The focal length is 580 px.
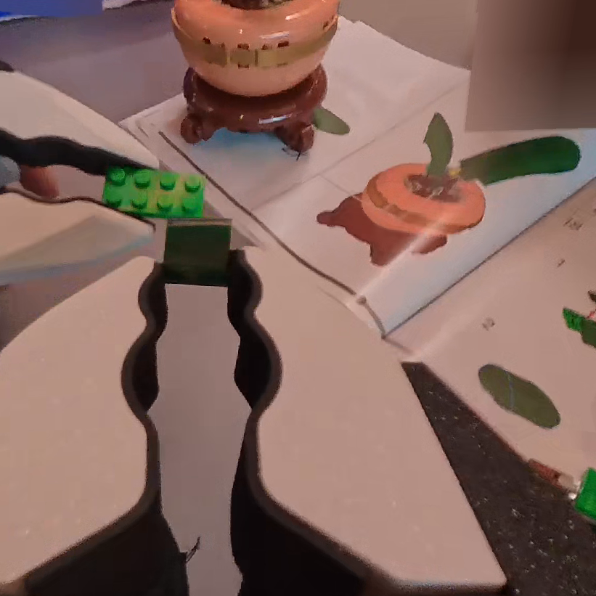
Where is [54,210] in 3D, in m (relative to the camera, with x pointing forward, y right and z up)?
(0.165, -0.074, 0.026)

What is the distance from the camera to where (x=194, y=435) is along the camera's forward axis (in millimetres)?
219

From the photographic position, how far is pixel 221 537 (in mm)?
198

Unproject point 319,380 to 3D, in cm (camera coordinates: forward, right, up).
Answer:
(9.2, 0.2, -1.3)

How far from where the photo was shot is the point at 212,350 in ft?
0.795

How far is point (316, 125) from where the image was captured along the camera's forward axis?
33.7 centimetres

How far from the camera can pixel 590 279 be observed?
27.7 cm

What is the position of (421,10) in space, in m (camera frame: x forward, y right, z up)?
(0.417, 0.076, 0.193)

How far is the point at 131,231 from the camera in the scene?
176mm

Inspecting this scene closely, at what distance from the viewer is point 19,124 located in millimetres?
171

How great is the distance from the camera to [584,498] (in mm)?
208

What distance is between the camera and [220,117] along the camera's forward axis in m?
0.302
